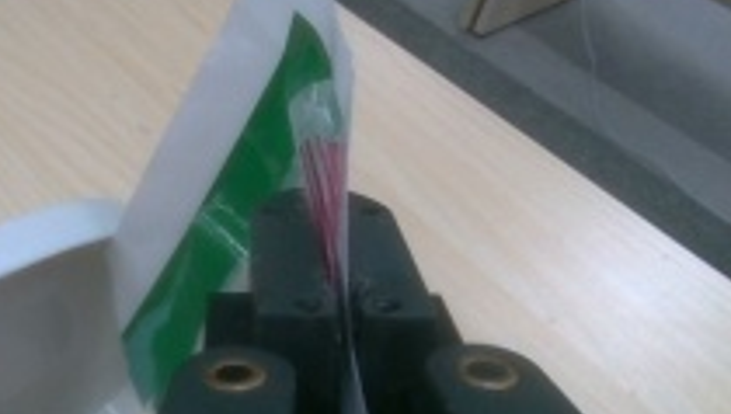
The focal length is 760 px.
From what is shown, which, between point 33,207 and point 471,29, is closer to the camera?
point 33,207

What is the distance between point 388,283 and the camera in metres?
0.087

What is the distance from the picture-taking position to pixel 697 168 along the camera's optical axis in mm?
1799

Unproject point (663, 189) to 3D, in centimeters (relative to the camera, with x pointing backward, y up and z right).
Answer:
(-171.2, 3.7, 61.4)

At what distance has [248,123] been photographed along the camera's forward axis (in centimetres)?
11.7

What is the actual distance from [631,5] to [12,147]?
2.188 metres

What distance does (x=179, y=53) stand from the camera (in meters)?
0.464

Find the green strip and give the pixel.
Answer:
[245,189]

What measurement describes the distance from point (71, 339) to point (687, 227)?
1656 millimetres

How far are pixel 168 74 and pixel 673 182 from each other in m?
1.504

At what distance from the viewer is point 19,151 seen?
1.219 feet

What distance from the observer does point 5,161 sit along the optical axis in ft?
1.195

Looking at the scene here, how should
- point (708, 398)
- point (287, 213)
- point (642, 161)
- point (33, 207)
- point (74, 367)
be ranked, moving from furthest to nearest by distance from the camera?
point (642, 161), point (708, 398), point (33, 207), point (74, 367), point (287, 213)

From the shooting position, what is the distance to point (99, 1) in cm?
48.0

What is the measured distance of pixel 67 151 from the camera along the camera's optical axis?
1.252ft

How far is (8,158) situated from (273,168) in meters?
0.299

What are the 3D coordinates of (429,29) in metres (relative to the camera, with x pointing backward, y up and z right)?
(-1.924, 0.441, 0.151)

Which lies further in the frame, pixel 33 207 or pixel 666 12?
pixel 666 12
